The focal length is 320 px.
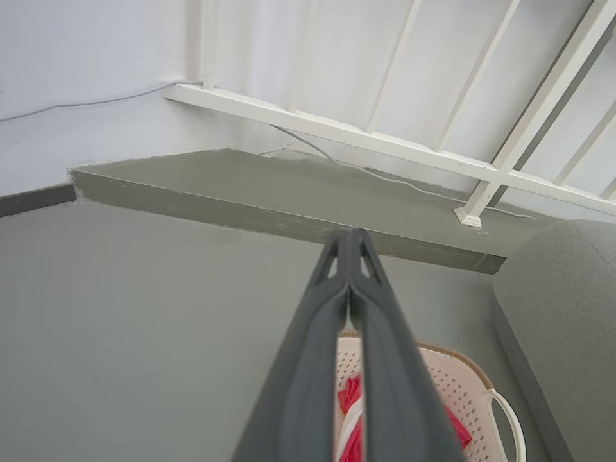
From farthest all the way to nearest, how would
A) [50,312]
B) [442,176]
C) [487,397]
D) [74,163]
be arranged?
[442,176] → [74,163] → [50,312] → [487,397]

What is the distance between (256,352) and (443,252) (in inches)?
21.06

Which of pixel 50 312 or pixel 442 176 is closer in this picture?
pixel 50 312

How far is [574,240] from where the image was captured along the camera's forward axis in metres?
0.502

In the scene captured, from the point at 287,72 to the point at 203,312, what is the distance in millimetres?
669

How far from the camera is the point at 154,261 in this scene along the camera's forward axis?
2.135ft

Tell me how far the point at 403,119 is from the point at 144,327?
0.841 meters

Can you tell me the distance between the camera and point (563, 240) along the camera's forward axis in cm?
52.2

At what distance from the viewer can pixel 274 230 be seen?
30.37 inches

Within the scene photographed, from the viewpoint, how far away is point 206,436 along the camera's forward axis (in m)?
0.447

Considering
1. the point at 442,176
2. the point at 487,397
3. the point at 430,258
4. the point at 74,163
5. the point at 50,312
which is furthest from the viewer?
the point at 442,176

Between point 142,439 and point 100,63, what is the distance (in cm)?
62.5

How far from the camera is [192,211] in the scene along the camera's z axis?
0.742 meters

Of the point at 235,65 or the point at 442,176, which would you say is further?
the point at 442,176

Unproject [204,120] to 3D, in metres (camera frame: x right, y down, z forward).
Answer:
(-0.261, -0.279, 0.806)

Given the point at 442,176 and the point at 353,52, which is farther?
the point at 442,176

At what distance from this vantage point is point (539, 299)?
20.67 inches

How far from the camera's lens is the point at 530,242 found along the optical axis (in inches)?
23.10

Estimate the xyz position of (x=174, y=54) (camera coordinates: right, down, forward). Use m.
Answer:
(-0.278, -0.368, 0.655)

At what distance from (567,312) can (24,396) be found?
0.807 meters

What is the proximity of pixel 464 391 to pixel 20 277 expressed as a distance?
759 millimetres

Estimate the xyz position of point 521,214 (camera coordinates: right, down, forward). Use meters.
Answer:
(0.764, -0.058, 1.044)

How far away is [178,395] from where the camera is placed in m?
0.480
